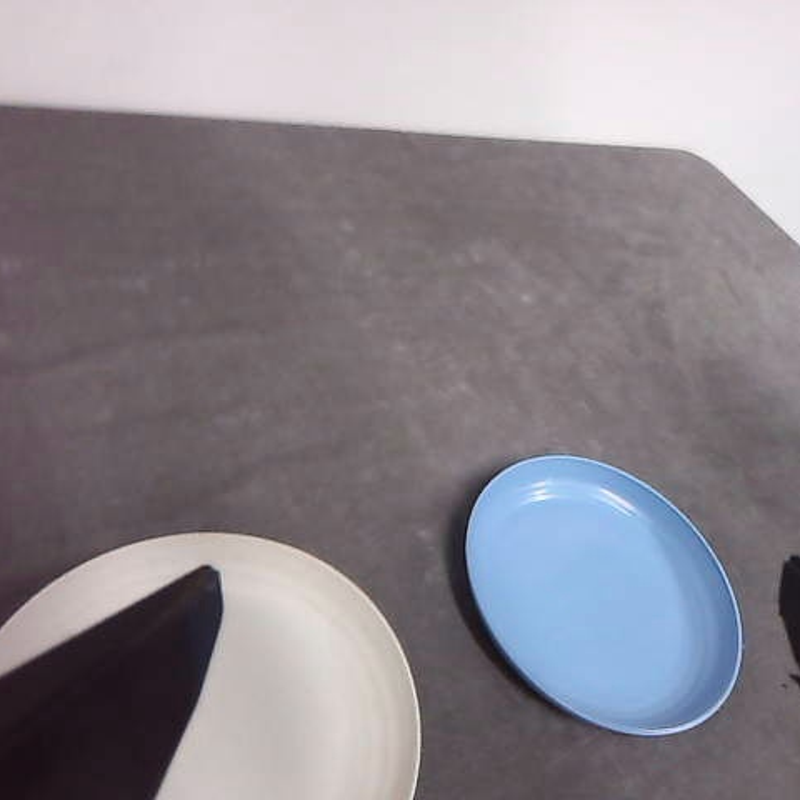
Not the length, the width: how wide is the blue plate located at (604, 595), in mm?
198 millimeters

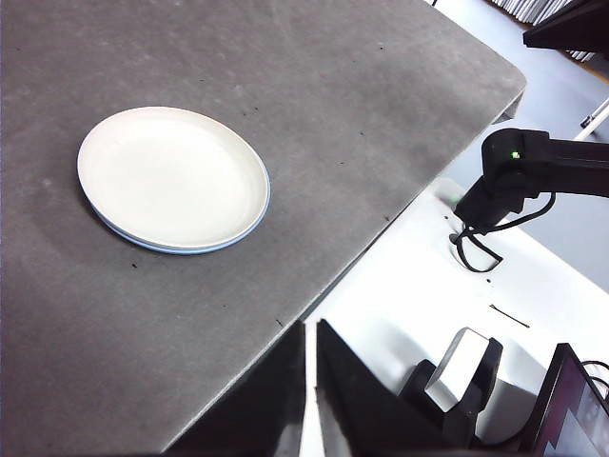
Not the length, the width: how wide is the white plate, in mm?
213 millimeters

